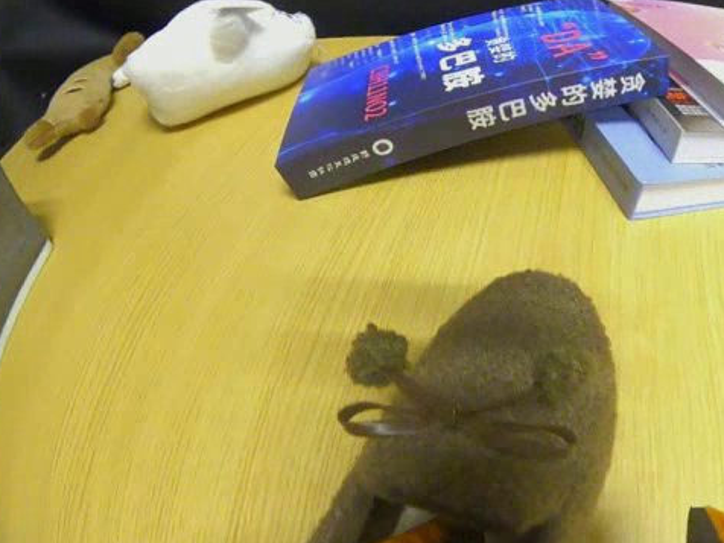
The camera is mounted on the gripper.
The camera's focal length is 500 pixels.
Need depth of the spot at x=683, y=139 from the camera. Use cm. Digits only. 24.7
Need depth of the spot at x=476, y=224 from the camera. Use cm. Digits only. 30.3
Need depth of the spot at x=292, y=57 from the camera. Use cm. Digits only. 45.5
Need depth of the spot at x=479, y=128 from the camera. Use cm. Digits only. 30.5
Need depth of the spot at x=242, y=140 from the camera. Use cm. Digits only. 44.3
